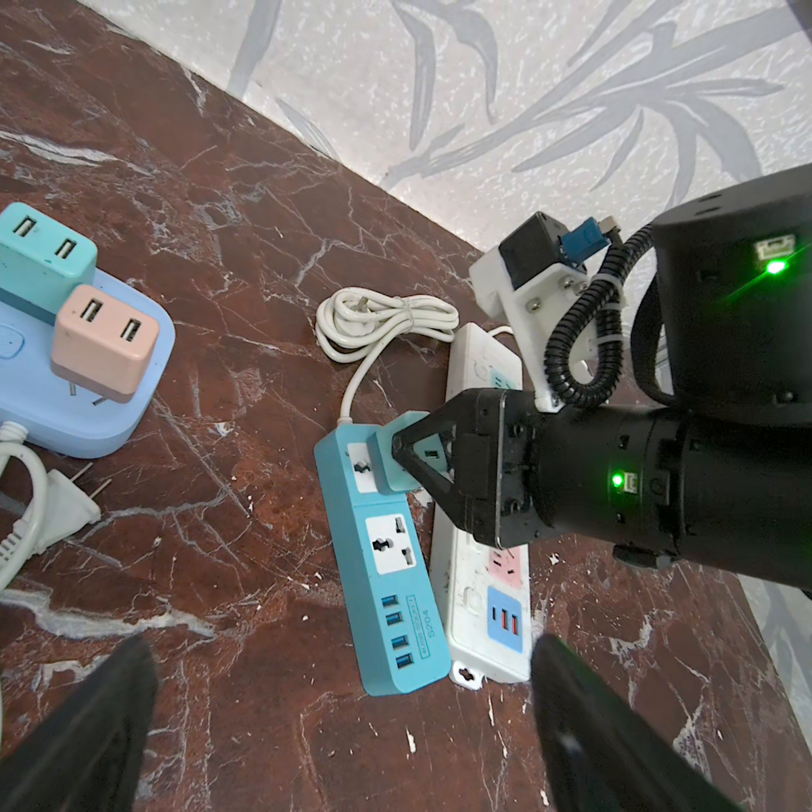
Input: Is the blue power strip at pixel x=381, y=562 on the gripper's right or left side?
Output: In the photo, the blue power strip at pixel x=381, y=562 is found to the right of the gripper.
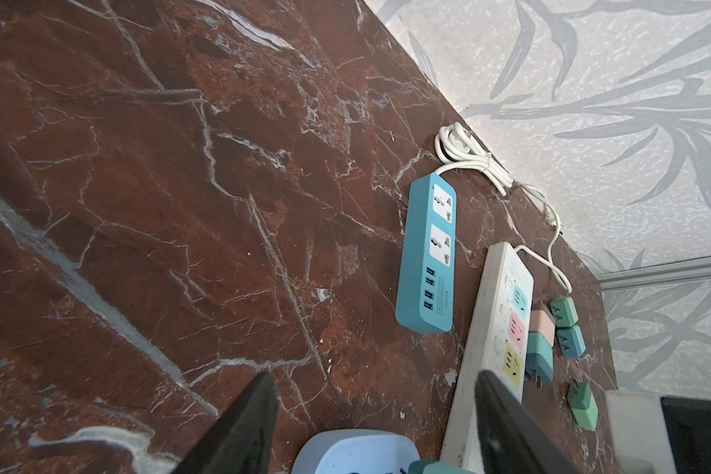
Input: Is the socket at pixel x=351, y=461 on the gripper's right or left side?
Output: In the photo, the socket at pixel x=351, y=461 is found to the left of the gripper.
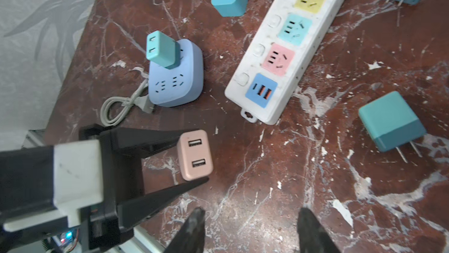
Input: Is the green plug at pixel x=161, y=50 on the gripper's right or left side?
Output: In the photo, the green plug at pixel x=161, y=50 is found to the left of the gripper.
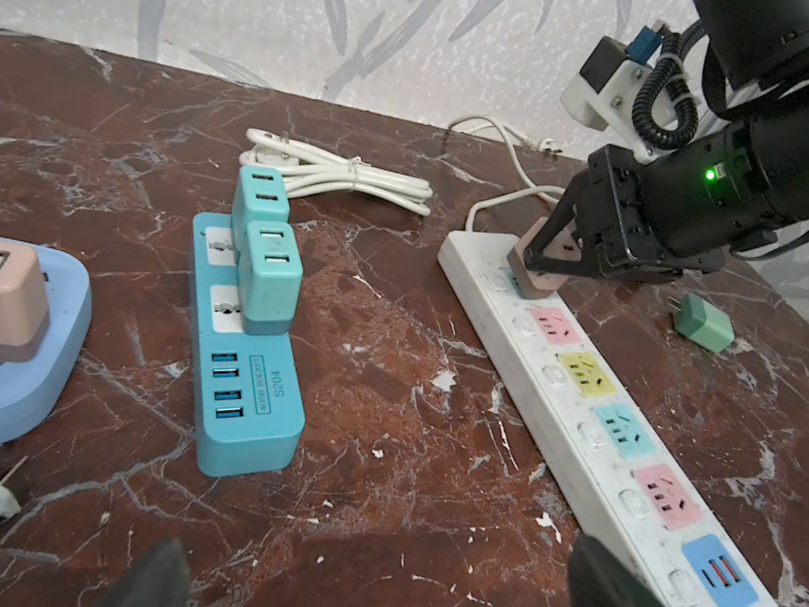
Input: Is the teal strip at pixel x=248, y=398 on the gripper's right or left side?
Output: In the photo, the teal strip at pixel x=248, y=398 is found to the left of the gripper.
